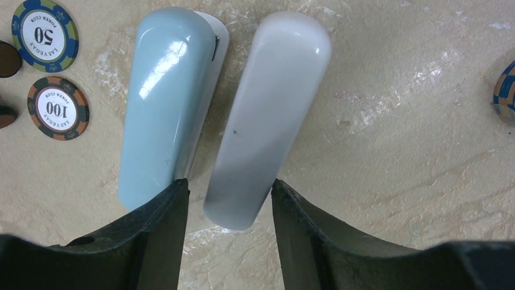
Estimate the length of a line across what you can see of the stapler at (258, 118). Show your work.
Real size ≈ 2.8 cm
Opposite edges: (231, 108), (297, 133)
Size in pixels = sqrt((297 - 231)^2 + (133 - 108)^2) = 71 px
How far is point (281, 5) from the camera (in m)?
0.146
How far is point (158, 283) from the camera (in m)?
0.090
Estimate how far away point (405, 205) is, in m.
0.170
